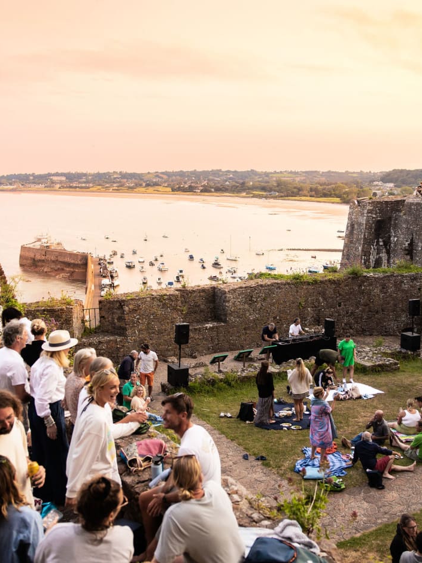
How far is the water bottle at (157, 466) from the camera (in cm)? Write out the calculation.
Edges: (157, 454), (156, 482)
Real span ≈ 22.8 cm
Span in pixels = √((157 - 156)² + (482 - 454)²) = 28 px
Focal length ≈ 550 px
Depth = focal length × real span / span in pixels = 550 × 22.8 / 28 = 447.9 cm
